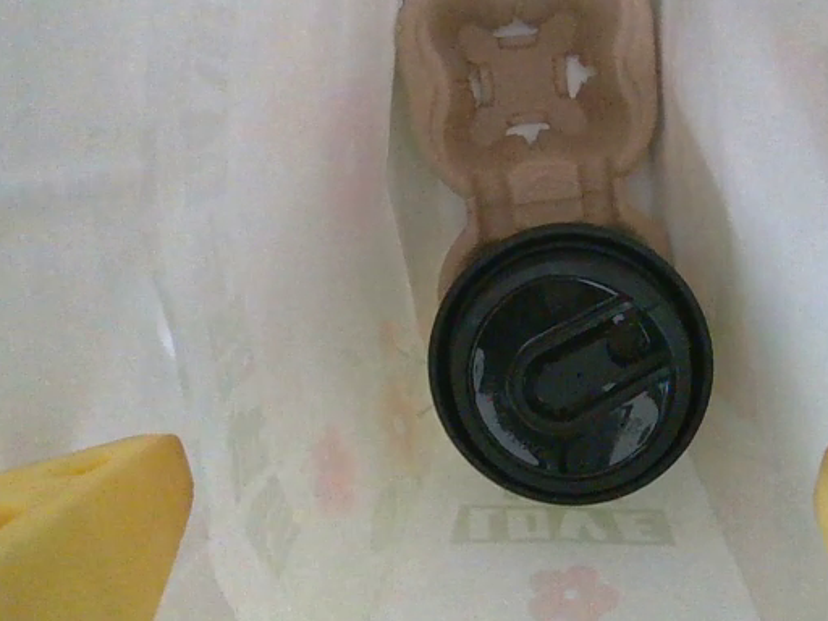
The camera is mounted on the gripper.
Question: Suppose the takeout coffee gets bumped leftward in the photo. Does that move it toward the centre? Return JSON.
Answer: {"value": "yes"}

Question: Plotting raw top-origin pixel (x, y) centers on a standard y-up chart, which point sits nearer the chart's top, the cup carrier or the takeout coffee? Return JSON.
Answer: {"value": "the takeout coffee"}

